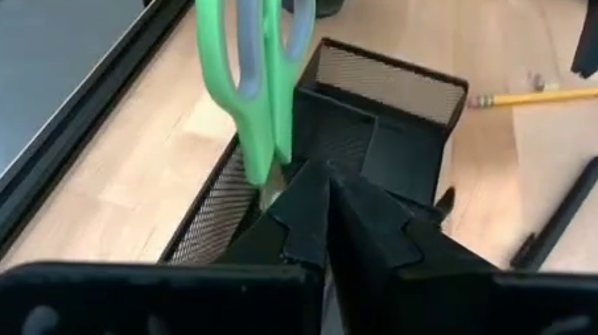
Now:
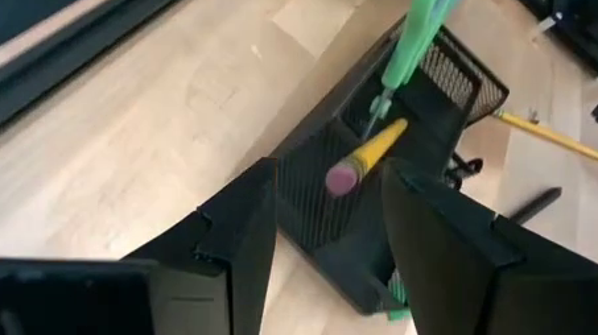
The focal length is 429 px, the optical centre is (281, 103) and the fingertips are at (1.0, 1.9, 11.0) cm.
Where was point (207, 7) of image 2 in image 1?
[107, 152]
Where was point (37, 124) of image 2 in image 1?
out of view
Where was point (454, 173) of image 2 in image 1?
[437, 210]
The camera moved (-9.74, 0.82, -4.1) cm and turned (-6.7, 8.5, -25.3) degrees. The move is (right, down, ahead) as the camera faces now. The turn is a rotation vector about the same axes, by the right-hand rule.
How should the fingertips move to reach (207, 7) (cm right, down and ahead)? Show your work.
Match in image 1: (107, 152)
Lens distortion: small
Corrected for the turn = (107, 152) rotated by (6.7, -8.5, 25.3) degrees = (35, 5)
Parallax in x = 35 - 207 = -172 px
Pixels from centre = 35 - 281 = -246 px
Depth = (focal length · move right - pixels from centre · move ahead) / parallax = (429 · (-9.74) - (-246) · (-4.1)) / (-172) = (-4178.46 - 1008.6) / (-172) = -5187.06 / (-172) = 30.2 cm
Right of the camera = (x - centre x) · depth / focal length = (207 - 281) · 30.2 / 429 = -5.2 cm
Down from the camera = (y - centre y) · depth / focal length = (7 - 103) · 30.2 / 429 = -6.8 cm
Offset = (right, down, depth) - fingertips = (-5.2, -6.8, 30.2) - (1.0, 1.9, 11.0) = (-6.2, -8.7, 19.2) cm
Is that point where the fingertips would close? no
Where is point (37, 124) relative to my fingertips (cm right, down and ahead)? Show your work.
Match in image 1: out of view, so can't triangulate
Depth ≈ 21.0 cm
Right of the camera ≈ -12.1 cm
Down from the camera ≈ 1.0 cm
Offset = (right, down, depth) - fingertips = (-12.1, 1.0, 21.0) - (1.0, 1.9, 11.0) = (-13.1, -0.9, 10.0) cm
Is that point where the fingertips would close? no
